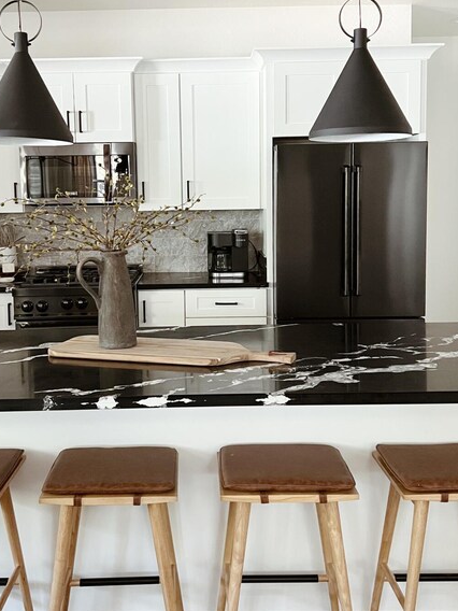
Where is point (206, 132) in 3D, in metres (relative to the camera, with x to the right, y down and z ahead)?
(-0.15, -1.16, 4.38)

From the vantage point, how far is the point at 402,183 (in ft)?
13.4

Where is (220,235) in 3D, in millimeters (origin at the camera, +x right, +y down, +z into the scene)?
(-55, -481, 4511)

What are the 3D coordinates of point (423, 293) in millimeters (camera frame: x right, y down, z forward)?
(1222, -83, 4249)

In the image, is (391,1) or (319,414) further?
(391,1)

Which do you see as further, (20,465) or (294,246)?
(294,246)

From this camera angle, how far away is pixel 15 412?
2321 mm

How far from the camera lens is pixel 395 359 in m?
2.36

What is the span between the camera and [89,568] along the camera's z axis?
242cm

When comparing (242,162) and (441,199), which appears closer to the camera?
(242,162)

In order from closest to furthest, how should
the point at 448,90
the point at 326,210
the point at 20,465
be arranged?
the point at 20,465 → the point at 326,210 → the point at 448,90

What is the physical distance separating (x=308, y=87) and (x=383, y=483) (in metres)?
2.63

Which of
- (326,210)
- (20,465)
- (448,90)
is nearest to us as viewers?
(20,465)

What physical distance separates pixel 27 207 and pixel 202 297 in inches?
55.2

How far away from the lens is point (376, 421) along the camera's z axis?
2358mm

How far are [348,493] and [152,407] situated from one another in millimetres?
634

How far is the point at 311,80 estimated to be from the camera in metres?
4.10

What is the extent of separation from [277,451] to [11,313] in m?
2.62

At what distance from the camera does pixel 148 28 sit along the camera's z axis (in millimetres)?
4483

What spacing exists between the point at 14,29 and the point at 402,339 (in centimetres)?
359

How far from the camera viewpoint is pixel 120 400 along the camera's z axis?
1.97 metres

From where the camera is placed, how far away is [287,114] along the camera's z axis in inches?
163

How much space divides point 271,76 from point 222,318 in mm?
1575
